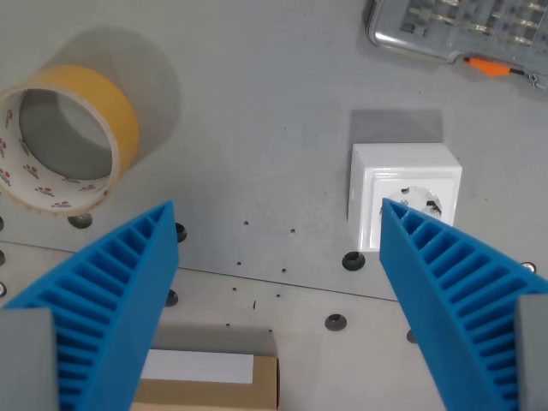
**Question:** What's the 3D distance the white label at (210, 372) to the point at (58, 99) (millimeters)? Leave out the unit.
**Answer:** 237

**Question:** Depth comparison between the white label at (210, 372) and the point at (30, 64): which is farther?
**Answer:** white label at (210, 372)

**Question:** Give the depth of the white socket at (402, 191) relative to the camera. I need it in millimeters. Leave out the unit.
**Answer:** 347

